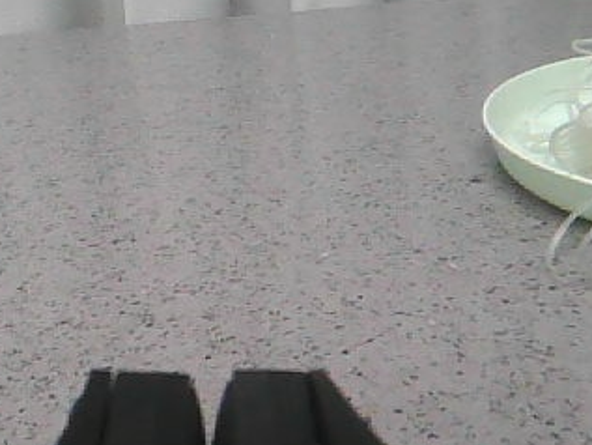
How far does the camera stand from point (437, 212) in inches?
14.06

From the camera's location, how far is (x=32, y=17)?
69.2cm

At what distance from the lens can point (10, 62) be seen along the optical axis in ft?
2.004

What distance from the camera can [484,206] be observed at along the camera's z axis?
1.182 ft

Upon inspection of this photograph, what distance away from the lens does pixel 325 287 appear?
309 millimetres

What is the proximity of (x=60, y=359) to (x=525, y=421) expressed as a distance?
13.5 cm

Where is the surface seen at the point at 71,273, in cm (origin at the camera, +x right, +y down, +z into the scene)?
(-8.1, 1.9, 32.6)

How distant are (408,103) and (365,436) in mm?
391

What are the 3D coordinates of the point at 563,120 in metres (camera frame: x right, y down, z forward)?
(0.121, -0.046, 0.432)

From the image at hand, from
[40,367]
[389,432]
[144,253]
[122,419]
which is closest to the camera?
[122,419]

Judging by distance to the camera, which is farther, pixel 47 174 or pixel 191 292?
pixel 47 174

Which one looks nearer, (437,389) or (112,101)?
(437,389)

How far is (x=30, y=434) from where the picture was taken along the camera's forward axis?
243 millimetres

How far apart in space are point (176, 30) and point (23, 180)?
0.918 feet

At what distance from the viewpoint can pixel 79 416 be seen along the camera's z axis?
10.1 centimetres

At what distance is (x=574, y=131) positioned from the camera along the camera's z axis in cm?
37.1

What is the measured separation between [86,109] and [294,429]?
16.84 inches
